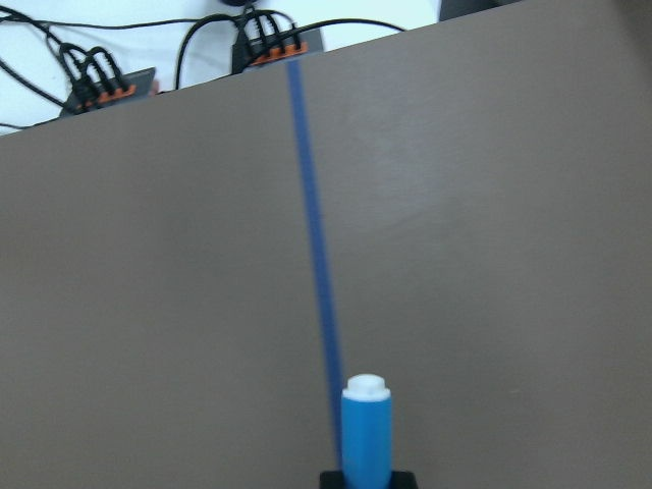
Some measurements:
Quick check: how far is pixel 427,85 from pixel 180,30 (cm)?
It comes to 30.2 cm.
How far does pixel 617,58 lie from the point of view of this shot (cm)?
That's 32.9 cm.
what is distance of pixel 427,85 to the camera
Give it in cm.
Roughly 34.3 cm from the viewpoint.
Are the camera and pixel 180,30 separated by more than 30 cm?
yes
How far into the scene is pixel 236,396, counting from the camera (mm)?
Looks like 291 mm.
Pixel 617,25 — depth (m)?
I'd estimate 0.337 m.
